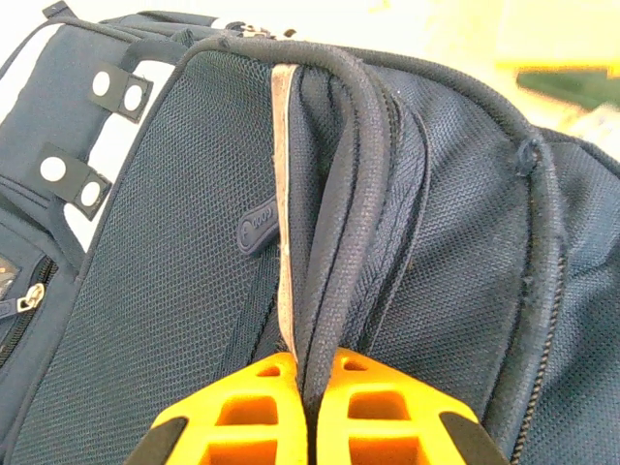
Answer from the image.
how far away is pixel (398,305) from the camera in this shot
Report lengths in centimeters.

9.9 cm

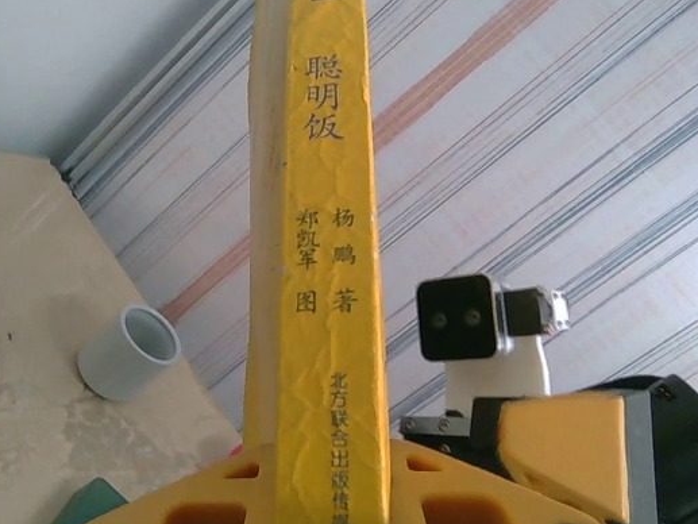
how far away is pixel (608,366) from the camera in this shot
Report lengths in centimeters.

63.4 cm

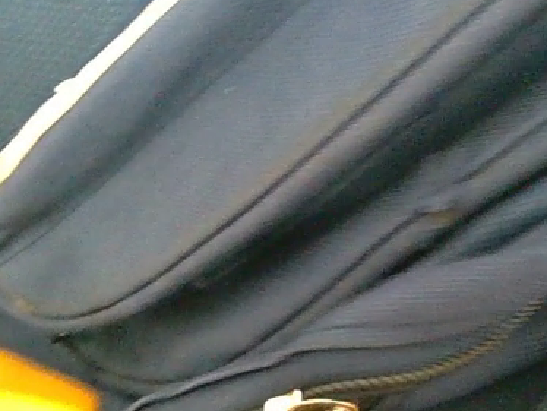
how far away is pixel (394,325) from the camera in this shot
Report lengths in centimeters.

8.3 cm

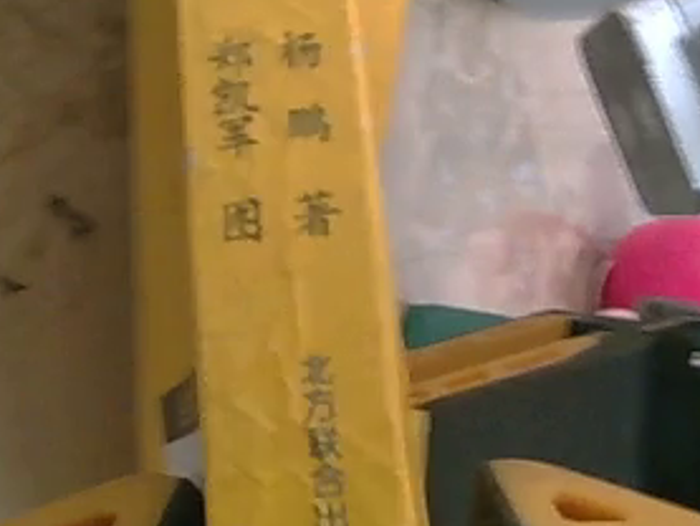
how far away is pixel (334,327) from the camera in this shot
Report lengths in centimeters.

6.9 cm

